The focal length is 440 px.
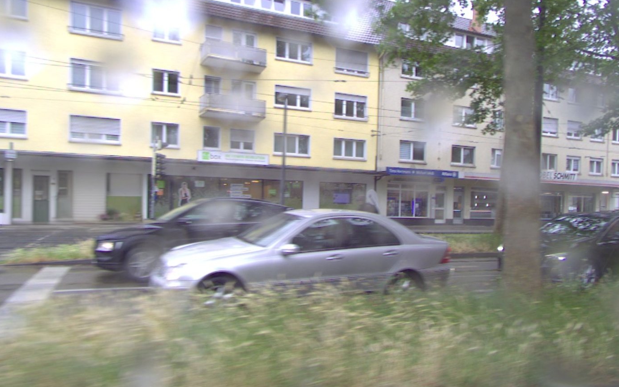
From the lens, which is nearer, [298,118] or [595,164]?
[298,118]

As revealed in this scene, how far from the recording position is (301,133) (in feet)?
90.4

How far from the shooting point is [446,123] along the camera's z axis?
31927 millimetres

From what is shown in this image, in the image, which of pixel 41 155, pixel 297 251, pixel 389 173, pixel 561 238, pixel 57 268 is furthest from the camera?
pixel 389 173

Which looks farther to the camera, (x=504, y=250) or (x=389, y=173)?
(x=389, y=173)

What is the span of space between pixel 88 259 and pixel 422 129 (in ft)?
83.8

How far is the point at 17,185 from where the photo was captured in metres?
21.5

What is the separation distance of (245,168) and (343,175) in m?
6.57

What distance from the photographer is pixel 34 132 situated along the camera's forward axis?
21.7 meters

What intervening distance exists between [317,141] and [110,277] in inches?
820

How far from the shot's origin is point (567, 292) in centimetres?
538

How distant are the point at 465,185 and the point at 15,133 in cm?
2784

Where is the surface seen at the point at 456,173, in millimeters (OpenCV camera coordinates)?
(10279, -1339, 30998)

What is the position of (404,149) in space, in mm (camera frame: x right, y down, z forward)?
(6553, -2906, 30757)

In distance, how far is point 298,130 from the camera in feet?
89.7

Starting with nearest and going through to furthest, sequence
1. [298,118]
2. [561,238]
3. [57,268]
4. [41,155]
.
[561,238] < [57,268] < [41,155] < [298,118]

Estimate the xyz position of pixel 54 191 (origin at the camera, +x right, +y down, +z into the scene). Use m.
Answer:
(-12.85, -0.08, 22.05)

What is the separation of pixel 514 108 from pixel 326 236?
279 cm

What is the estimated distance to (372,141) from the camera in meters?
29.5

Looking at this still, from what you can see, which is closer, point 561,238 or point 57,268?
point 561,238

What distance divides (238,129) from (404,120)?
1171cm

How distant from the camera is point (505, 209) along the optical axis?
5.10 meters

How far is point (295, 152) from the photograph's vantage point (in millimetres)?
27318
